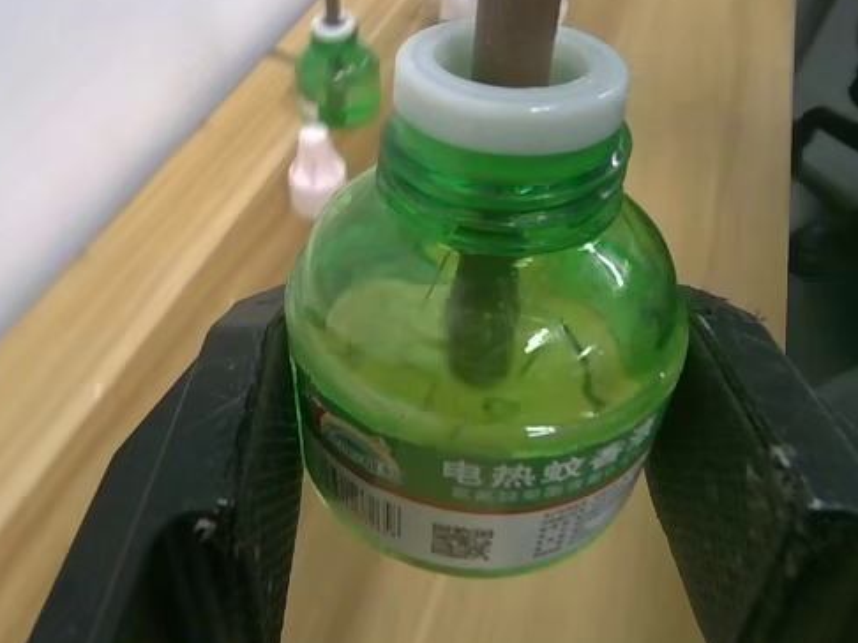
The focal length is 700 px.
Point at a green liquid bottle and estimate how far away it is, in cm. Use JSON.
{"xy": [482, 384], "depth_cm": 6.6}
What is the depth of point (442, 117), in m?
0.061
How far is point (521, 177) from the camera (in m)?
0.062
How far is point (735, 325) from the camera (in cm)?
7.5
